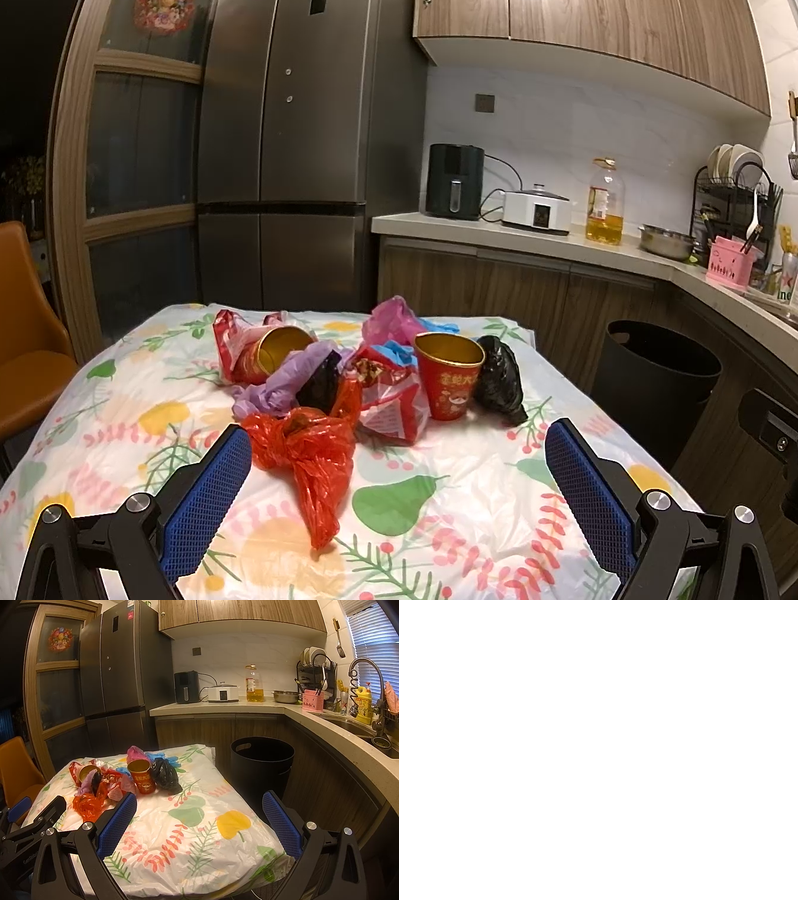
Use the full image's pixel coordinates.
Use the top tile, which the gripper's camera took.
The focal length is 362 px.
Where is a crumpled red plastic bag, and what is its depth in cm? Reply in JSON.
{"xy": [309, 453], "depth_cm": 26.4}
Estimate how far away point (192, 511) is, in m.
0.069
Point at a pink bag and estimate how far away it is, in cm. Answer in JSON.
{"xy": [392, 320], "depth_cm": 48.3}
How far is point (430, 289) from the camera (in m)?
1.160
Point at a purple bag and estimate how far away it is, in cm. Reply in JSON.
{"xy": [285, 379], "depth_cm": 33.5}
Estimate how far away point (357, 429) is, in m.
0.371
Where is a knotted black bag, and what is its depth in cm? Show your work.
Pixel: (498, 381)
Edge pixels: (474, 385), (520, 377)
Span in the image = sqrt((520 - 474)**2 + (385 - 377)**2) = 47 px
True span ~ 5.1 cm
Distance from the camera = focal length * true span / span in the image = 362 * 5.1 / 47 = 39.3 cm
